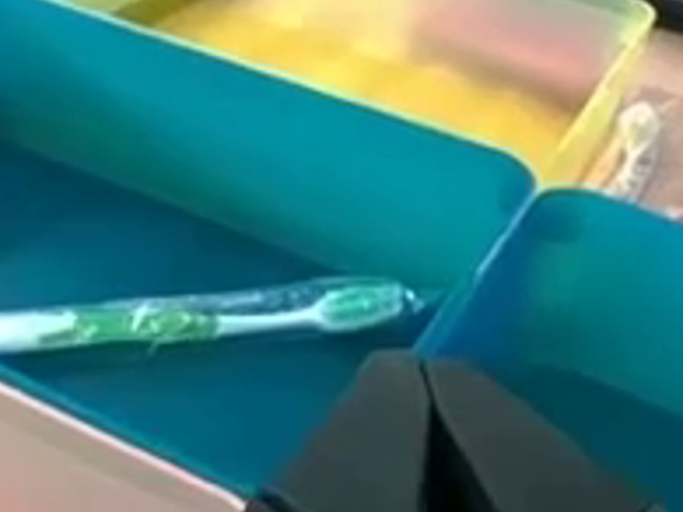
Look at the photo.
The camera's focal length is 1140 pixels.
The image puts the spot at pixel (457, 426) at a depth of 8.8 cm.
The camera sees the spot at pixel (576, 405) at a depth of 39.1 cm.
Between the spot at pixel (457, 173) and the spot at pixel (457, 426), the distance is 32.0 cm.
From the lens, the spot at pixel (460, 320) is about 33.1 cm away.
In this photo, of the spot at pixel (467, 450) and the spot at pixel (635, 366), the more distant one is the spot at pixel (635, 366).
distance from the spot at pixel (380, 440) to the spot at pixel (576, 405) is roughly 31.8 cm
In the depth comparison of the spot at pixel (380, 440) and the spot at pixel (457, 173), the closer one is the spot at pixel (380, 440).
